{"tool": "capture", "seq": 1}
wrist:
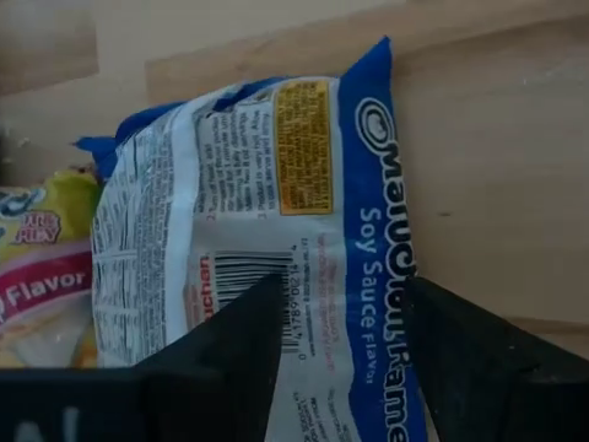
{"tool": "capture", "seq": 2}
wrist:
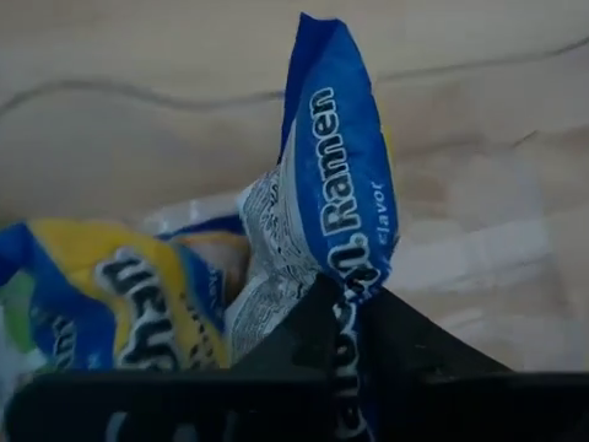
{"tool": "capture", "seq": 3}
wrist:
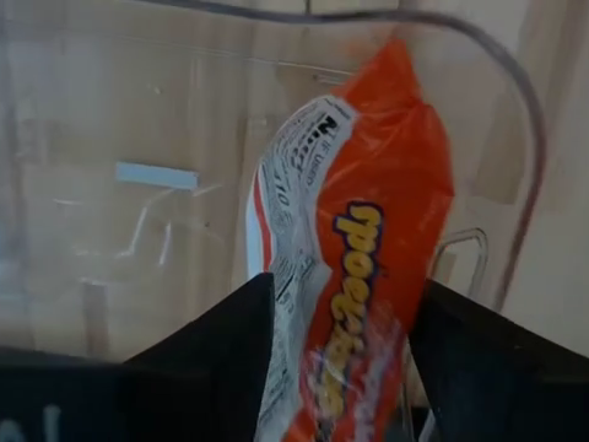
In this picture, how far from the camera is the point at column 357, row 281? The point at column 357, row 281 sits about 8.9 cm away.
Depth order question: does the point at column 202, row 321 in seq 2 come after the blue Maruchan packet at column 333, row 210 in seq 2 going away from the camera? yes
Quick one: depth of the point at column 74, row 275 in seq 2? It's roughly 10.6 cm from the lens.
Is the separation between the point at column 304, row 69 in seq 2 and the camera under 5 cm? no
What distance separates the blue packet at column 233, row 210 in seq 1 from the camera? 10.0 cm, roughly.
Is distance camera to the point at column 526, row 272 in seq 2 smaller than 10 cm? no
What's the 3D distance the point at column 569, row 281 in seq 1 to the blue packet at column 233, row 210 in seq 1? My estimate is 8.5 cm.
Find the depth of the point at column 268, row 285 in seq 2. About 12.5 cm from the camera.
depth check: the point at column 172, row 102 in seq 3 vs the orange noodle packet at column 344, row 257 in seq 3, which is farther The point at column 172, row 102 in seq 3, by depth.
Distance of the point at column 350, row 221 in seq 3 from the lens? It's 8.8 cm away.
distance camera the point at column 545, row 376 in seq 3 The camera is 5.5 cm from the point at column 545, row 376 in seq 3.
